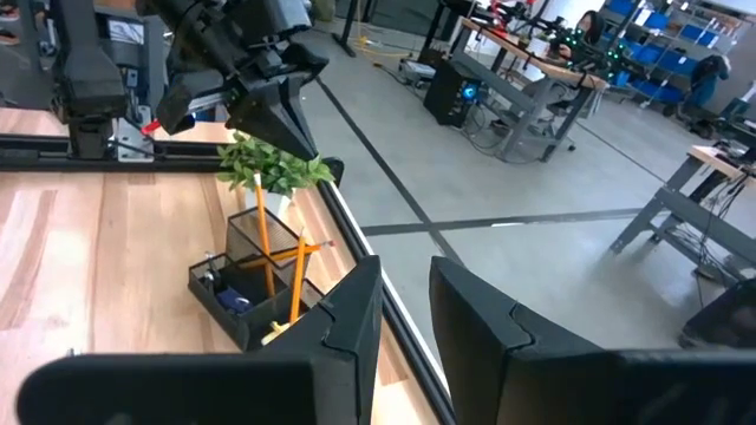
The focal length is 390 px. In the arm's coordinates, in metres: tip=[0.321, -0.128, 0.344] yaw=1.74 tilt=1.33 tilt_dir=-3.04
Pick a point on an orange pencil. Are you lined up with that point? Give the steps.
Orange pencil: at (258, 178)
Going straight down, the gripper lands: below the picture
Error right in the picture: about -0.111 m
Error up in the picture: about 0.348 m
Picture right, in the arm's axes = (cos(yaw), sin(yaw)) = (cos(1.74), sin(1.74)) = (-0.168, 0.986)
Picture up, in the arm's axes = (-sin(yaw), cos(yaw)) = (-0.986, -0.168)
Move = error right * picture right + error up * picture up = -0.111 * (-0.168, 0.986) + 0.348 * (-0.986, -0.168) = (-0.324, -0.168) m
Goal = tip + move = (0.321, -0.128) + (-0.324, -0.168) = (-0.003, -0.296) m
Length of the move = sqrt((-0.324)^2 + (-0.168)^2) = 0.365 m
Lined up (within 0.02 m)? 0.365 >= 0.02, so no
